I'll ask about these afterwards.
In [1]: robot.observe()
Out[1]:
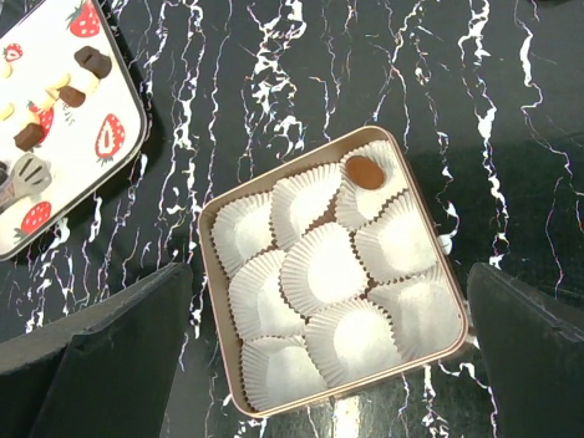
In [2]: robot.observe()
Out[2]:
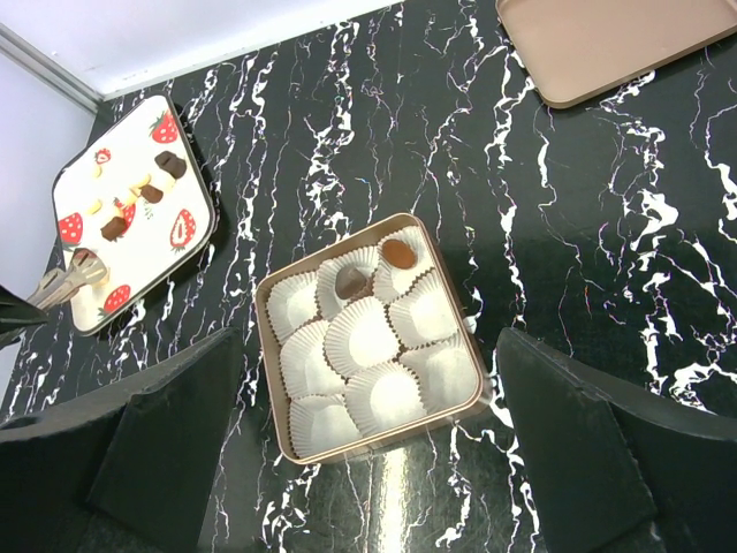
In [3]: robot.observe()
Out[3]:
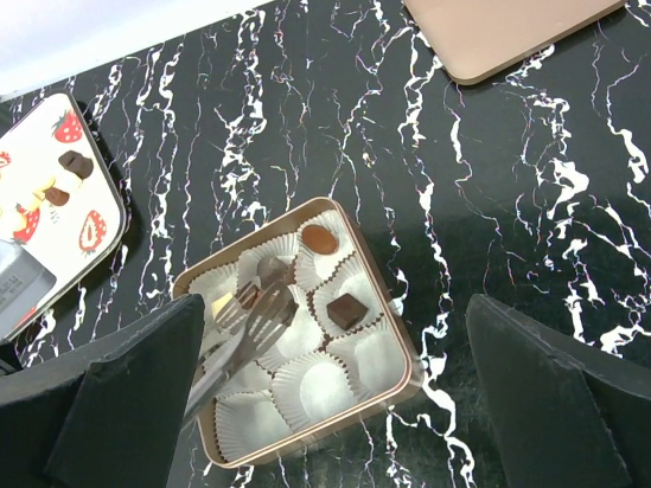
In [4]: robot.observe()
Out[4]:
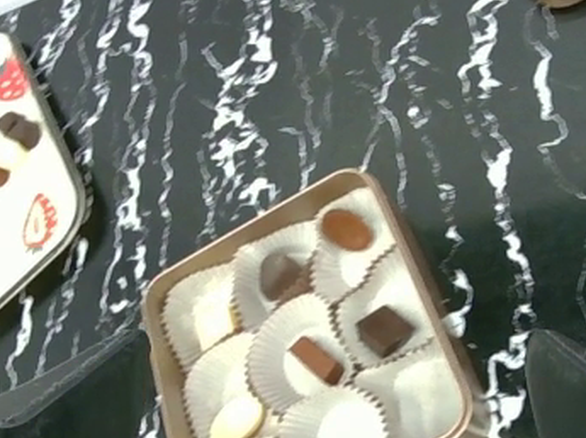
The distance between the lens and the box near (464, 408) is 34 cm.
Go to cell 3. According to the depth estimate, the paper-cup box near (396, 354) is 38 cm from the camera.
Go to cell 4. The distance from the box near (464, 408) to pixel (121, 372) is 25 cm.
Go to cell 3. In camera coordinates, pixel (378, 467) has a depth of 37 cm.
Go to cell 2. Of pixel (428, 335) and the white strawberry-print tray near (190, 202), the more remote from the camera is the white strawberry-print tray near (190, 202).
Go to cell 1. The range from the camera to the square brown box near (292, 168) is 42 cm.
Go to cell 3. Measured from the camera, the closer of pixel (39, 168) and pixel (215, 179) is pixel (215, 179).
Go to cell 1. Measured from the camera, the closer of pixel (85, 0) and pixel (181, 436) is pixel (181, 436).
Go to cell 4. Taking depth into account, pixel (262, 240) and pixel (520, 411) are 21 cm apart.
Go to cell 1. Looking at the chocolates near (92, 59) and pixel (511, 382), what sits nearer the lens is pixel (511, 382).
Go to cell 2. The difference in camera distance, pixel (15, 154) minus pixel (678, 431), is 67 cm.
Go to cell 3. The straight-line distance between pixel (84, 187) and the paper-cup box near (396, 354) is 49 cm.
